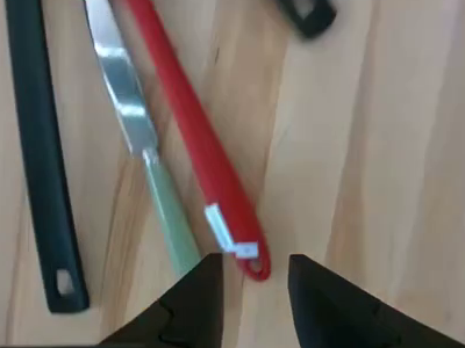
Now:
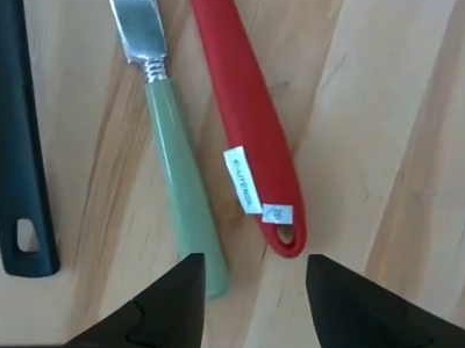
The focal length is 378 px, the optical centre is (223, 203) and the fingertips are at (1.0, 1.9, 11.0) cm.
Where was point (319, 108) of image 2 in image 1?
[271, 170]
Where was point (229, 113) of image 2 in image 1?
[205, 181]
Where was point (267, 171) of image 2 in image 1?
[236, 220]
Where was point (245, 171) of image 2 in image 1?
[221, 220]
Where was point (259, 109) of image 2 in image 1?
[226, 178]
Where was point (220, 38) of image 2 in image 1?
[193, 134]
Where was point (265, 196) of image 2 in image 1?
[237, 237]
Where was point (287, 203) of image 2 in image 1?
[253, 240]
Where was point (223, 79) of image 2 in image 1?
[199, 158]
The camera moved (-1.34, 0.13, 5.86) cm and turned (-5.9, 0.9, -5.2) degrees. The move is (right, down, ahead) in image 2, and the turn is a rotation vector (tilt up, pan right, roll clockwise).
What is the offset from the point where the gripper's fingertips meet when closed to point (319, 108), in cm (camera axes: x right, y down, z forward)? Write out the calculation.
Match in image 1: (271, 170)
Lens distortion: small
Corrected for the turn = (271, 170) rotated by (5.9, -0.9, 5.2) degrees = (270, 135)
Disparity in x = 270 - 319 = -49 px
Pixels from centre = 270 - 223 = 47 px
Depth = (focal length * move right - pixels from centre * move ahead) / disparity = (378 * (-1.34) - 47 * 5.86) / (-49) = (-506.52 - 275.42) / (-49) = -781.94 / (-49) = 16.0 cm
Right of the camera = (x - centre x) * depth / focal length = (319 - 223) * 16.0 / 378 = 4.1 cm
Down from the camera = (y - centre y) * depth / focal length = (108 - 203) * 16.0 / 378 = -4.0 cm
From the fingertips = (right, down, depth) - fingertips = (4.1, -4.0, 16.0) - (1.0, 1.9, 11.0) = (3.1, -5.9, 5.0) cm
Between the fingers? no
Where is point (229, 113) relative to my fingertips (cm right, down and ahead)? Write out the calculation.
Match in image 1: (205, 181)
Lens distortion: small
Corrected for the turn = (205, 181) rotated by (5.9, -0.9, 5.2) degrees = (203, 140)
Disparity in y = 140 - 113 = 27 px
Pixels from centre = 140 - 203 = -63 px
Depth = (focal length * move down - pixels from centre * move ahead) / disparity = (378 * 0.13 - (-63) * 5.86) / 27 = (49.14 - (-369.18)) / 27 = 418.32 / 27 = 15.5 cm
Right of the camera = (x - centre x) * depth / focal length = (229 - 223) * 15.5 / 378 = 0.2 cm
Down from the camera = (y - centre y) * depth / focal length = (113 - 203) * 15.5 / 378 = -3.7 cm
From the fingertips = (right, down, depth) - fingertips = (0.2, -3.7, 15.5) - (1.0, 1.9, 11.0) = (-0.8, -5.6, 4.5) cm
Between the fingers? no
